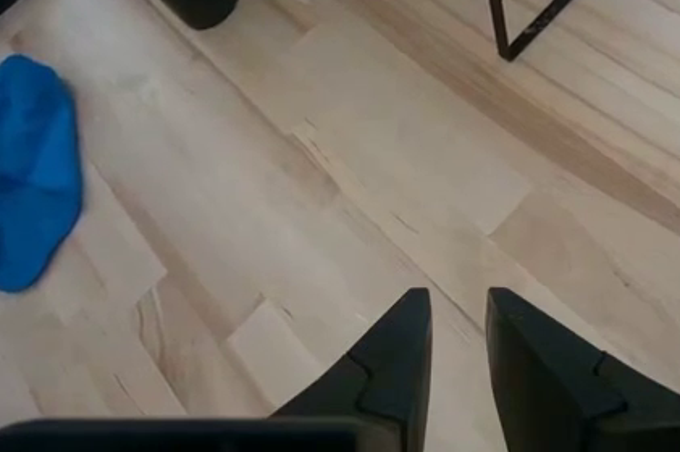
**how much left or right till im lined up with the black frame bar at 511,47
[1] right 59 millimetres
[2] left 59 millimetres**
1

**In the direction the fingers point, how far is the black frame bar at 511,47 ahead of the jaws?
[1] 80 millimetres
[2] 322 millimetres
[3] 161 millimetres
[4] 40 millimetres**
2

**How far is the black frame bar at 511,47 from the tool's pointing line, up or down, in the wrist camera image?
[1] down 37 millimetres
[2] up 37 millimetres**
2

